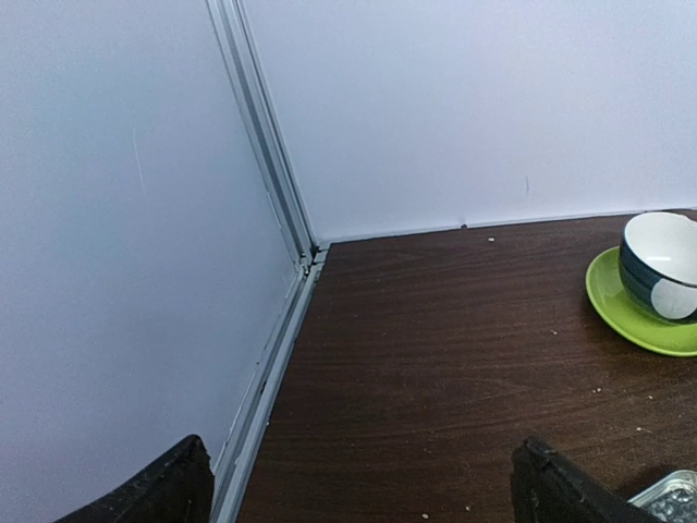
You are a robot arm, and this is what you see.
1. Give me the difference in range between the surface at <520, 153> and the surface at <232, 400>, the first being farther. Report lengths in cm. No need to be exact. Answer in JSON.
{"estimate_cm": 10}
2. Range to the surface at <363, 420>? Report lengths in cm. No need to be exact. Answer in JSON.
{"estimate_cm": 25}
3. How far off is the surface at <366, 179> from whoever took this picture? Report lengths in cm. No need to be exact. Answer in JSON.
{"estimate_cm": 46}
